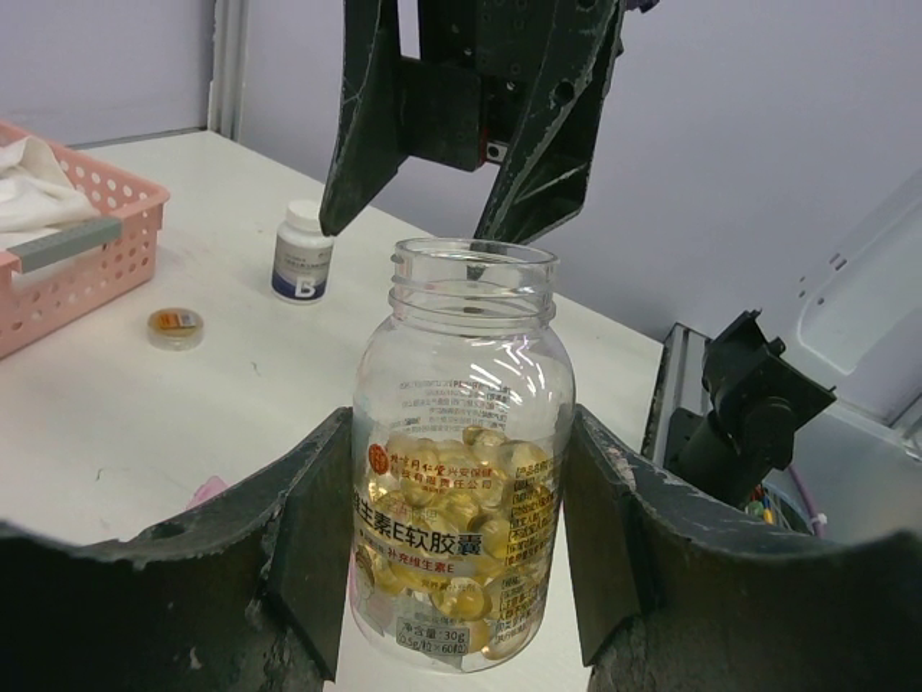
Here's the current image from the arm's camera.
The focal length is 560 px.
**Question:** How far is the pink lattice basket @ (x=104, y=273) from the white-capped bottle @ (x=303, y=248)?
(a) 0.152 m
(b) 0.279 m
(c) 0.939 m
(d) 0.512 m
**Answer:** a

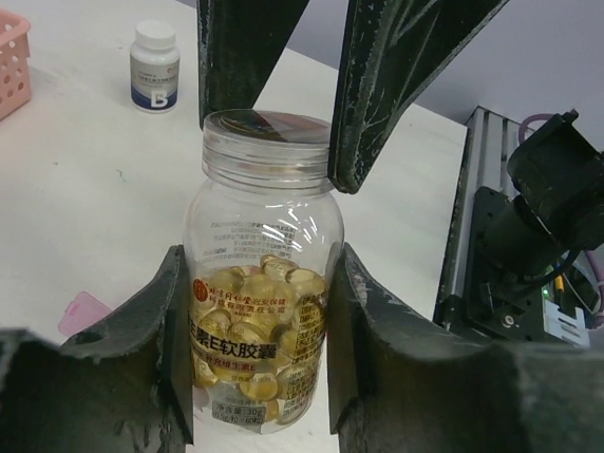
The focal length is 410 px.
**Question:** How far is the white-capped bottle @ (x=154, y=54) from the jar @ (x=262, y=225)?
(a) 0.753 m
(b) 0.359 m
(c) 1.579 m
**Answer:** b

